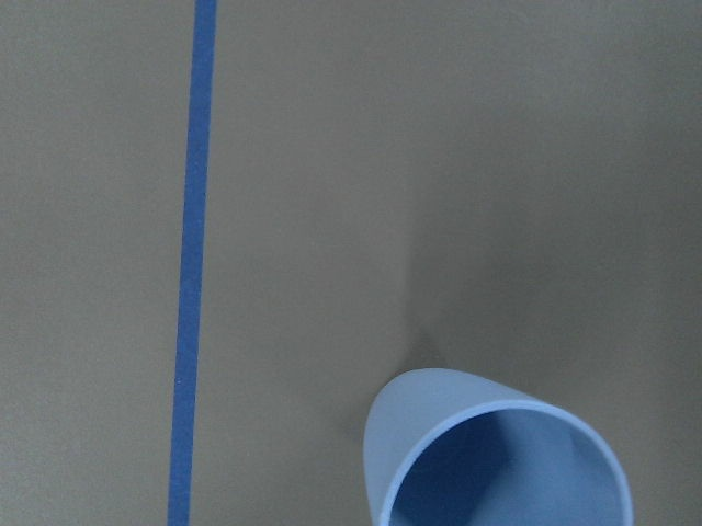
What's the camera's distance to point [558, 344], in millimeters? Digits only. 255
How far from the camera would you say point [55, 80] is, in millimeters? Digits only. 226
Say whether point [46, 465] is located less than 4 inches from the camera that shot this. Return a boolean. False
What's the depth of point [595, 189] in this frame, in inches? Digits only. 10.1
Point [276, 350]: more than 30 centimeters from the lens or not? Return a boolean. False
